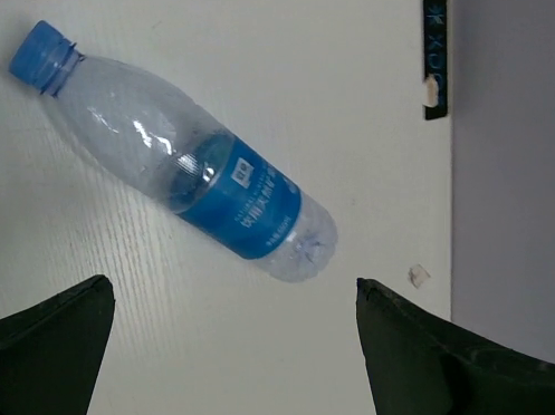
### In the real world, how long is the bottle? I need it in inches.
8.8 inches

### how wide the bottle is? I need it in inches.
2.4 inches

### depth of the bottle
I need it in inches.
9.5 inches

